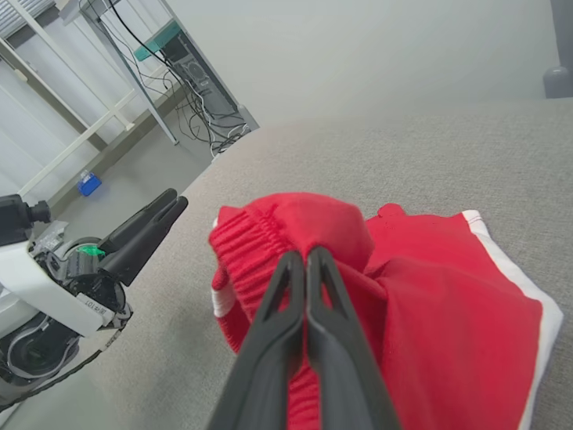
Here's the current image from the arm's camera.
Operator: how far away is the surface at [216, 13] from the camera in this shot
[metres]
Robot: 1.034
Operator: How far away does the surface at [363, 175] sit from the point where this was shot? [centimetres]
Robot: 43.3
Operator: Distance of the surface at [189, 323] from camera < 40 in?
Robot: yes
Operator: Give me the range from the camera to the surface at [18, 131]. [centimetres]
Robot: 222.0
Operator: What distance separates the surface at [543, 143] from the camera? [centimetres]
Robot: 32.9
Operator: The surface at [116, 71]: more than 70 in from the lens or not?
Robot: yes
